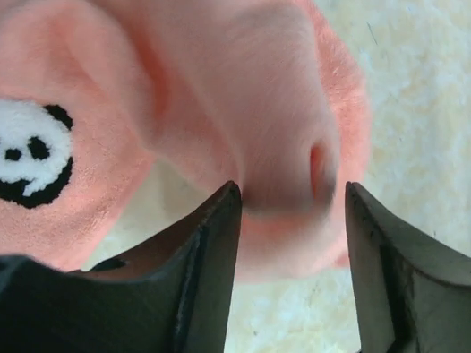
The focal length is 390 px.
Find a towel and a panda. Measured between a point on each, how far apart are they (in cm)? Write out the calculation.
Towel: at (128, 51), depth ≈ 22.5 cm
Panda: at (10, 146), depth ≈ 21.7 cm
Offset across the image ≈ 8.5 cm
Depth offset = 22.5 - 21.7 = 0.8 cm
Distance = √(offset across the image² + depth offset²) = √(8.5² + 0.8²) = 8.5 cm
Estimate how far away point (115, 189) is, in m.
0.253
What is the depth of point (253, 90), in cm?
16.8
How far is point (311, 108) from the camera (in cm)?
15.9
